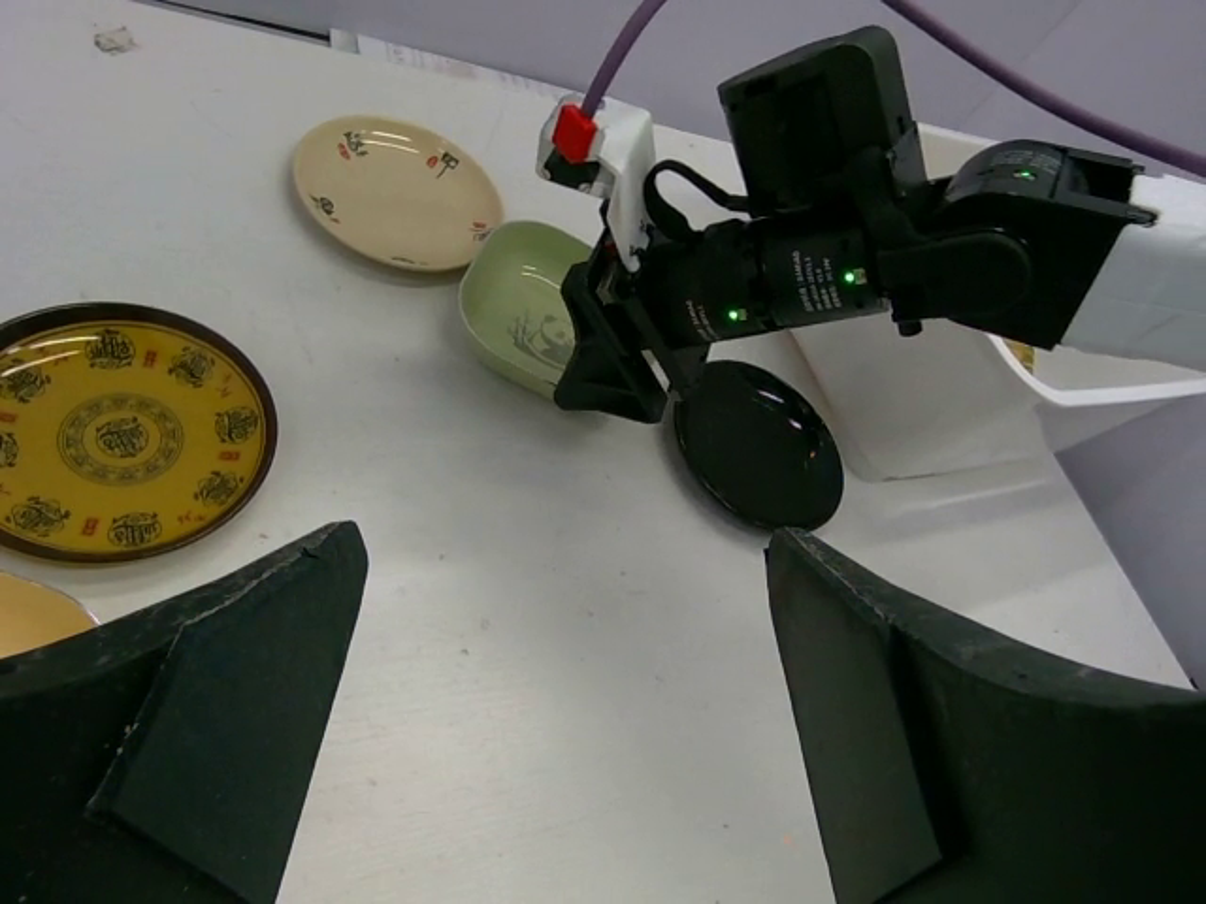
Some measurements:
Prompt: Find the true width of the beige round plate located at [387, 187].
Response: 14.3 cm

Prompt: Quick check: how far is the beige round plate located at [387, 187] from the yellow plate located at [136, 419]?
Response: 25.6 cm

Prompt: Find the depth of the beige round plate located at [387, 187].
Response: 54.4 cm

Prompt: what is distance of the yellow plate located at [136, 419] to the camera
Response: 38.3 cm

